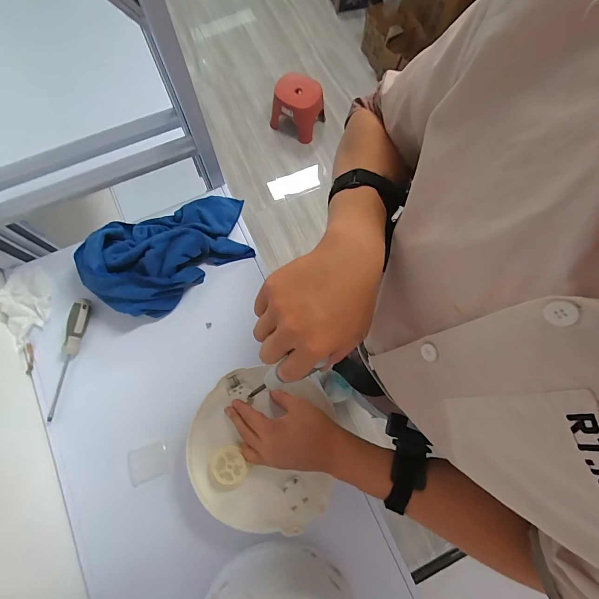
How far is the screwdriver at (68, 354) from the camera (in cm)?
52.8
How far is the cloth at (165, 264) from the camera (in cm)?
54.7
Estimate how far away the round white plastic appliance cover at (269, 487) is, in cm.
46.8
